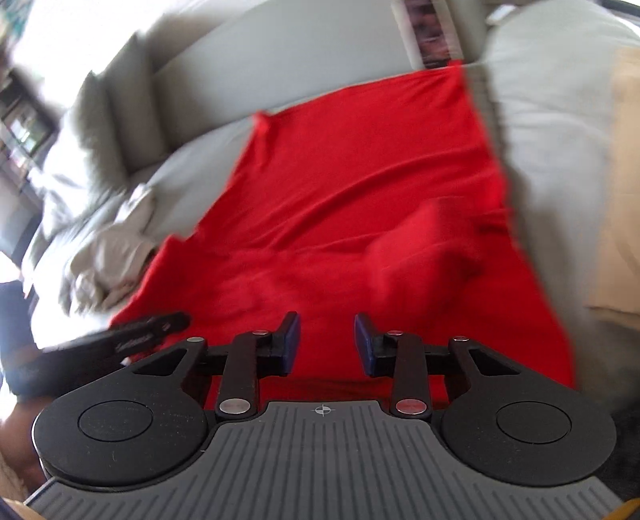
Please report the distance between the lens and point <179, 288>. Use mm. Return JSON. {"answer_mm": 286}
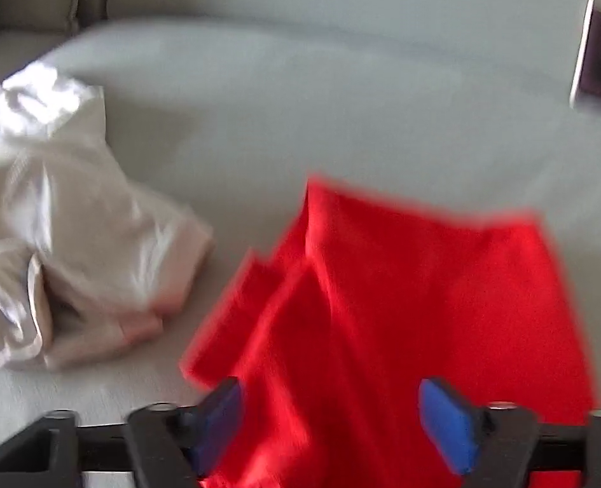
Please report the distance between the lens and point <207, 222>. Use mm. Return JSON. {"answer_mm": 326}
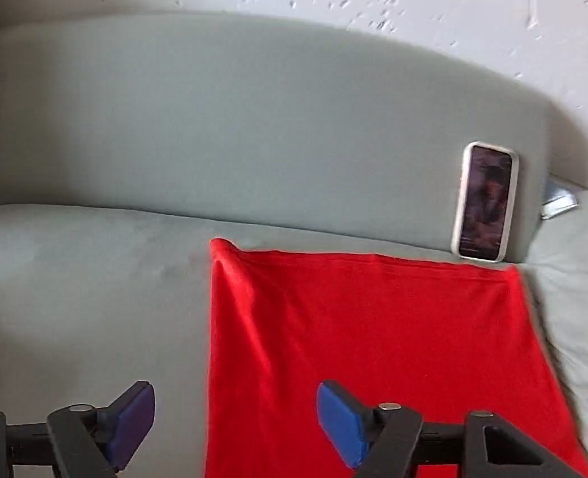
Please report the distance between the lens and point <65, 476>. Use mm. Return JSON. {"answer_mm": 59}
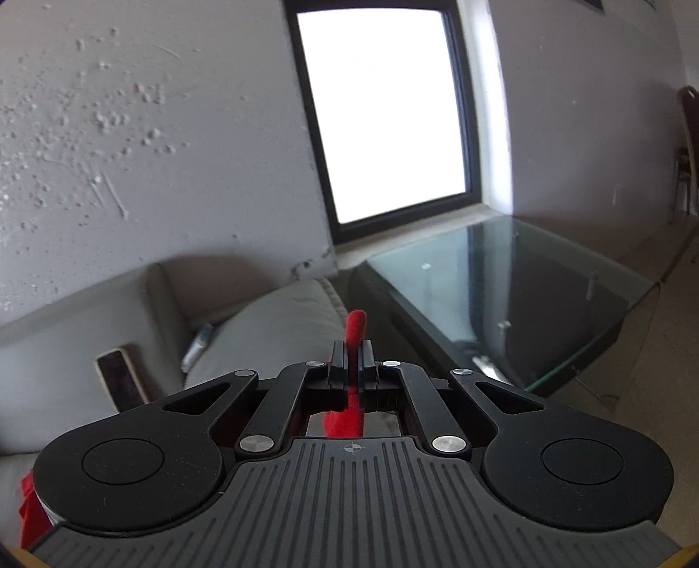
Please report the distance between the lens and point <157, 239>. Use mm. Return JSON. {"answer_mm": 532}
